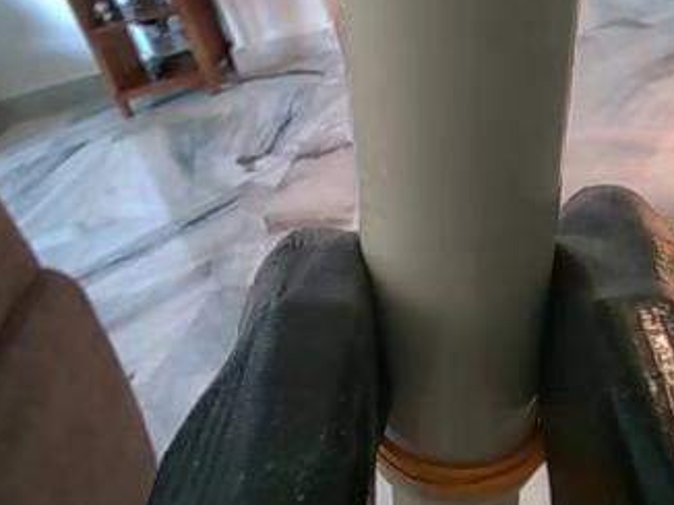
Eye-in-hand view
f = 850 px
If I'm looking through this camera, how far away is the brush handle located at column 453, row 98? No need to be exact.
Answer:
7 centimetres
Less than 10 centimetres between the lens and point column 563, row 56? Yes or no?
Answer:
yes
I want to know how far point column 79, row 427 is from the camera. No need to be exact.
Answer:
84 centimetres
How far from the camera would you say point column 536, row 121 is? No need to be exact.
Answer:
7 centimetres
